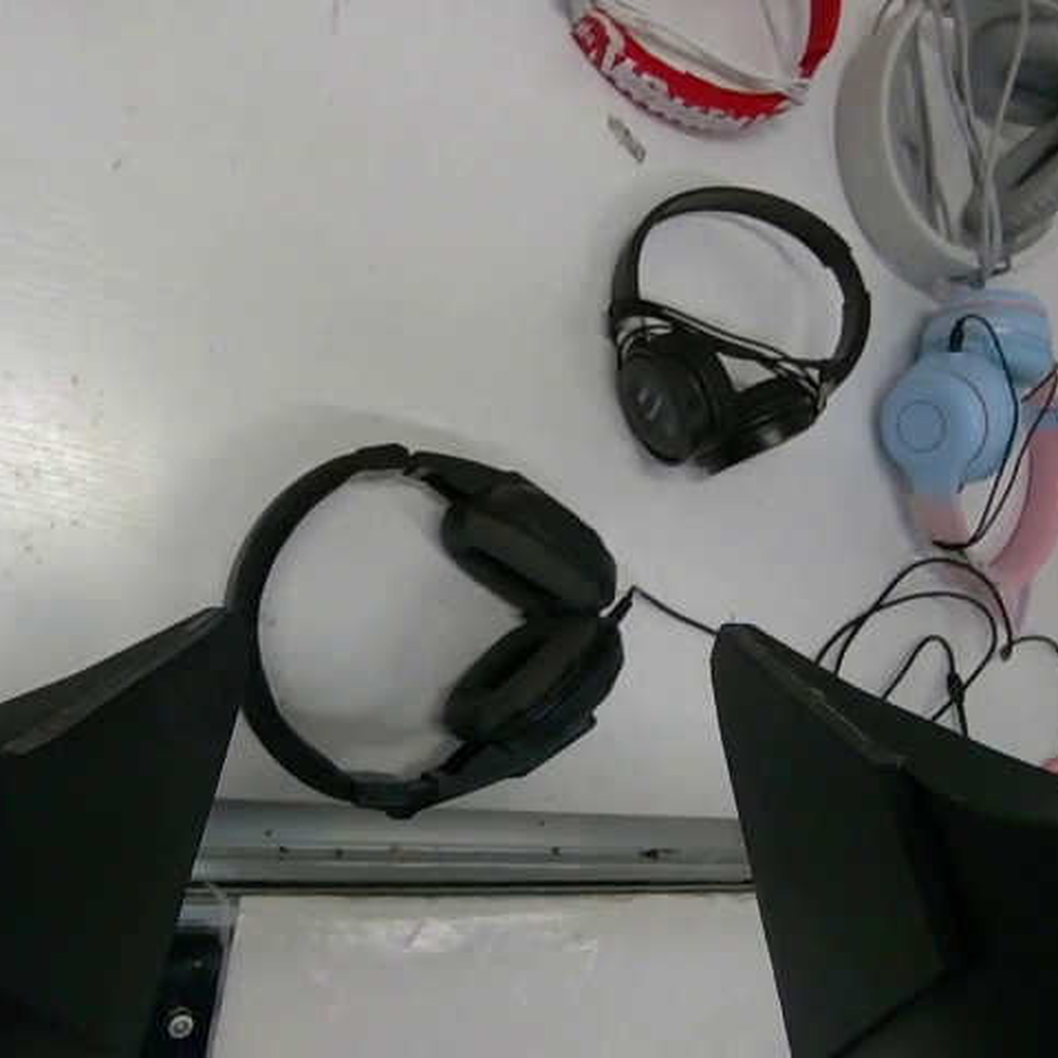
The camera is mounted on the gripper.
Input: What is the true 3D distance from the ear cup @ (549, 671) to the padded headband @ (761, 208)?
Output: approx 0.31 m
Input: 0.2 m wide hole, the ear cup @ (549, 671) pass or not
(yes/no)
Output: yes
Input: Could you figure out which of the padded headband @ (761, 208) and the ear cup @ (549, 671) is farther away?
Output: The padded headband is deeper.
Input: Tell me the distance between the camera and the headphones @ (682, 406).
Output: Roughly 0.43 m.
